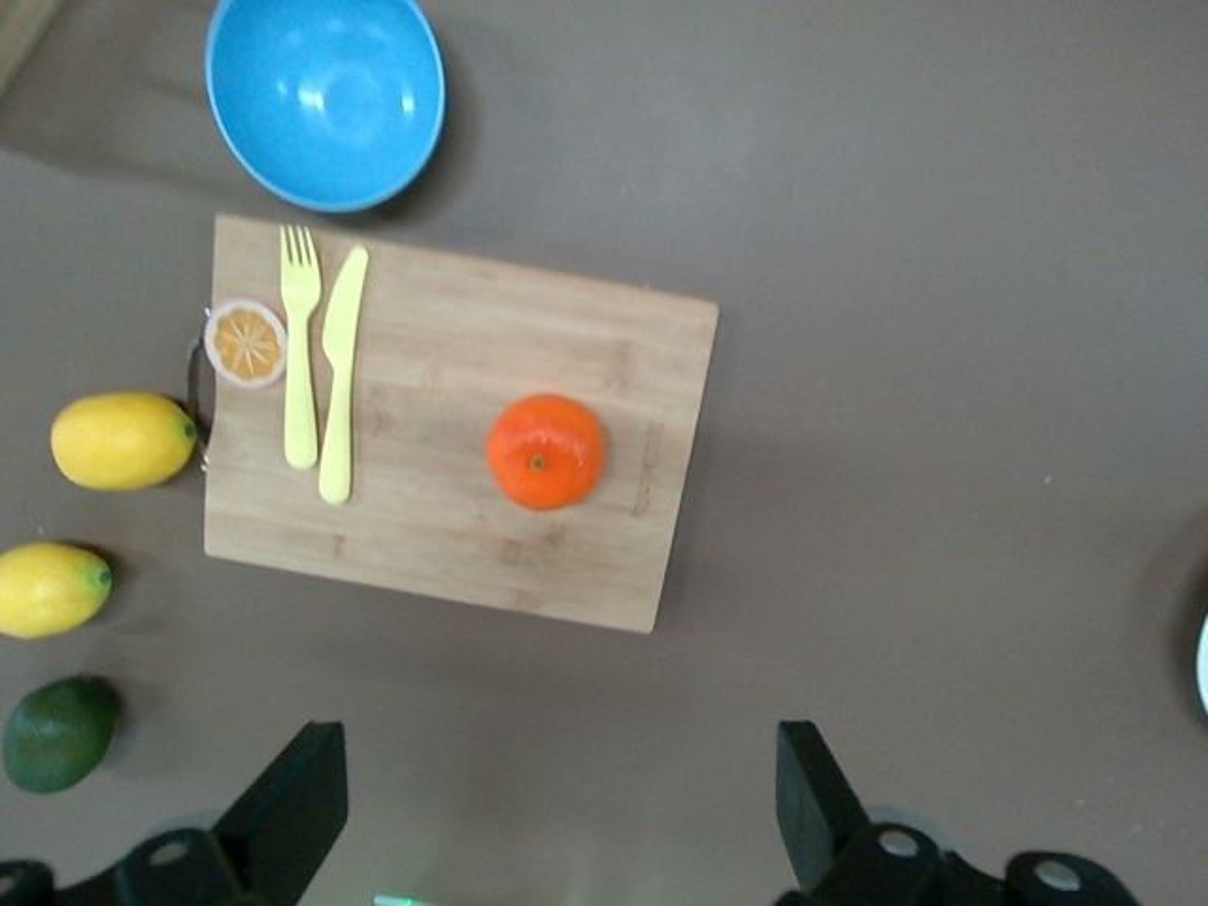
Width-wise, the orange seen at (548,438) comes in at 7.4 cm.
